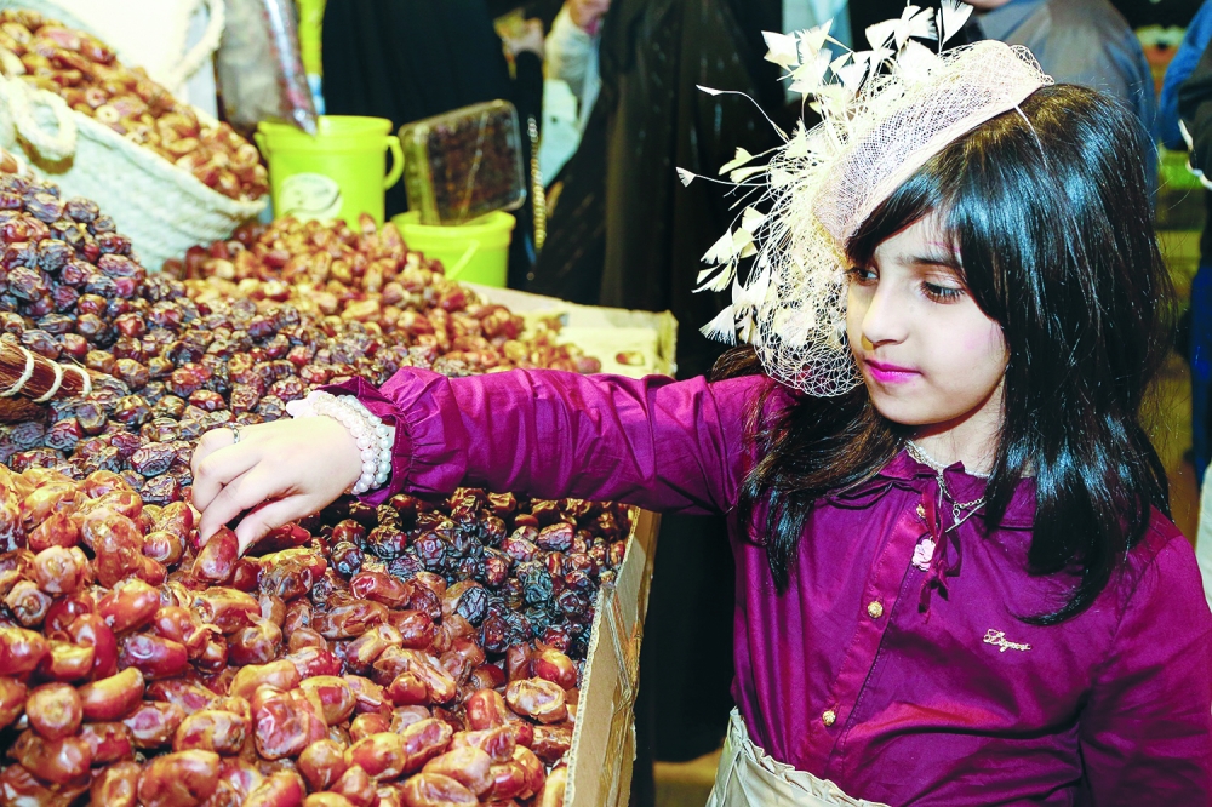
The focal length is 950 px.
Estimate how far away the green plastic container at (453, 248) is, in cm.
290.2
